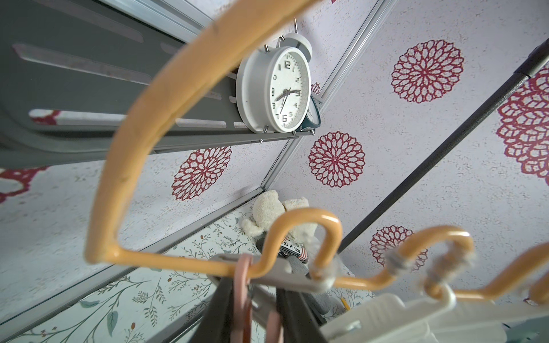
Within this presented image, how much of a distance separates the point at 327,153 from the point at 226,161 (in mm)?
482

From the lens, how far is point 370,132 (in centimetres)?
70.5

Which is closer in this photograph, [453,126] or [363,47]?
[453,126]

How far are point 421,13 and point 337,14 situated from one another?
333 mm

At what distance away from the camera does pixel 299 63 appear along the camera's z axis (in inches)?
11.09

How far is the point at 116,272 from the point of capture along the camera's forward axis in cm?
36.2

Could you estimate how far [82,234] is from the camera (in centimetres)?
28.1

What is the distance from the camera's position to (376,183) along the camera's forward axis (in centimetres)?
71.7

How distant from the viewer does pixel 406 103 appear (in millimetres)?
641

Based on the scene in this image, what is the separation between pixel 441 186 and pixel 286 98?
693mm

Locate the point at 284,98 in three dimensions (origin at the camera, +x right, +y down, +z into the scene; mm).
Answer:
(33, -95, 272)

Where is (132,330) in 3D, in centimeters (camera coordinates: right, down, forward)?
(-20.8, 24.4, 30.9)

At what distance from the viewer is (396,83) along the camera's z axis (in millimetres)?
647

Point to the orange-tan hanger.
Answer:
(142,119)

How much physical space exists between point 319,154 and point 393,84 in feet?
1.10

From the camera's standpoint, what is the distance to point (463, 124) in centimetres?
31.7

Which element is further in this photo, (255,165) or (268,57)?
(255,165)

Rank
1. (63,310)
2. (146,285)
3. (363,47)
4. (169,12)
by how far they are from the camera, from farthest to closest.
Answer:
(363,47) > (146,285) > (63,310) > (169,12)
